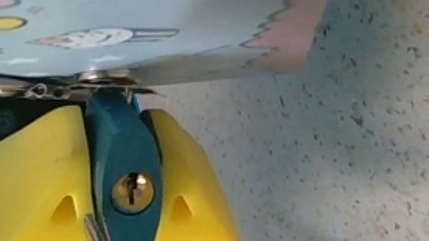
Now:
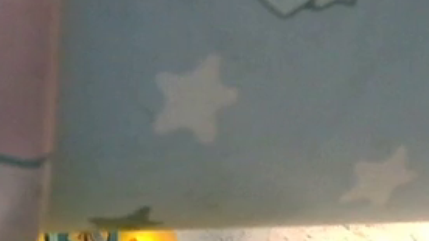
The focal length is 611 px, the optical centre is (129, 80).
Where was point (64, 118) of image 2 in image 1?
moved
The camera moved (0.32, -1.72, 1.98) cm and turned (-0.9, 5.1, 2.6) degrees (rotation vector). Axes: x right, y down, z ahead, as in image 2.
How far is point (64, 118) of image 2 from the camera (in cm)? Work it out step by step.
Match in image 1: it moved, so can't triangulate
Depth by eye ≈ 5.1 cm
